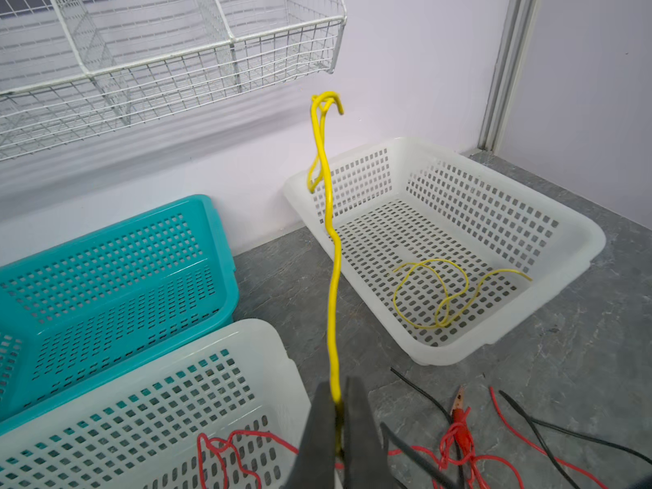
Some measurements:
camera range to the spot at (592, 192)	503 millimetres
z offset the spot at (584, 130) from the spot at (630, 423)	224 millimetres
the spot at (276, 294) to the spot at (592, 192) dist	607 millimetres
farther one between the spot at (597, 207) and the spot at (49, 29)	The spot at (597, 207)
